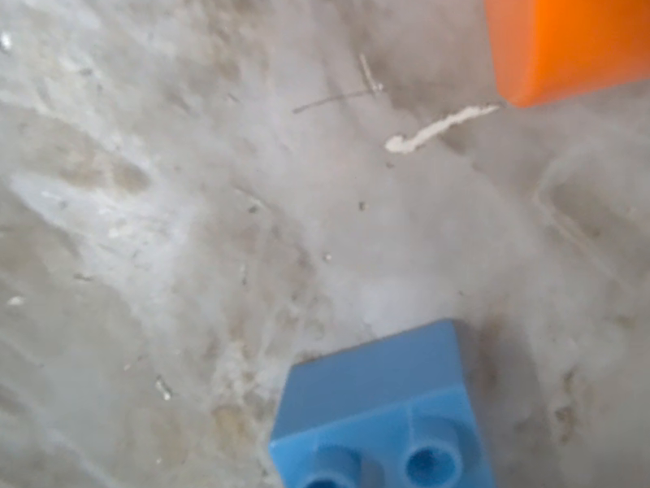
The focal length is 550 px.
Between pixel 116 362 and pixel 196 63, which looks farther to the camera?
pixel 116 362

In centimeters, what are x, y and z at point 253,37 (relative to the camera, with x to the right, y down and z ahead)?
(-1.0, -2.9, 8.4)

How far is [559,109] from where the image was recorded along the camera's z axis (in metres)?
0.082

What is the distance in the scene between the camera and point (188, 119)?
0.296 feet

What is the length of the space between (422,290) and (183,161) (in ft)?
0.146

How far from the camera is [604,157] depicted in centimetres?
8.4

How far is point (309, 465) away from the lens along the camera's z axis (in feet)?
0.277

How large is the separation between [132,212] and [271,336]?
0.099 feet

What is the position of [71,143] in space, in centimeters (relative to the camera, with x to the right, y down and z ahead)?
(-3.8, -1.5, 9.4)

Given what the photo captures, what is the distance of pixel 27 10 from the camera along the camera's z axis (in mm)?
87

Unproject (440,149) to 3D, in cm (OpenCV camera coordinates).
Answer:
(1.9, -1.4, 8.7)

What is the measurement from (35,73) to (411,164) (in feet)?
0.190

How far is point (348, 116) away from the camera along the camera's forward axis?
8.7 centimetres

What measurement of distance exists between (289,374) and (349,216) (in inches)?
1.16

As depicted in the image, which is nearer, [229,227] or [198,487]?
[229,227]

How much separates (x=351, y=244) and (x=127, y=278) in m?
0.039

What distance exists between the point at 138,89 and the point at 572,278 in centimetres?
7.7

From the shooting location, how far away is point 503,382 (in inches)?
3.97

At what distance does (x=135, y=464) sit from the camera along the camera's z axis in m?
0.116

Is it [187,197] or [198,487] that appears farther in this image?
[198,487]

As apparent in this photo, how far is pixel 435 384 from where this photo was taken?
0.275 ft
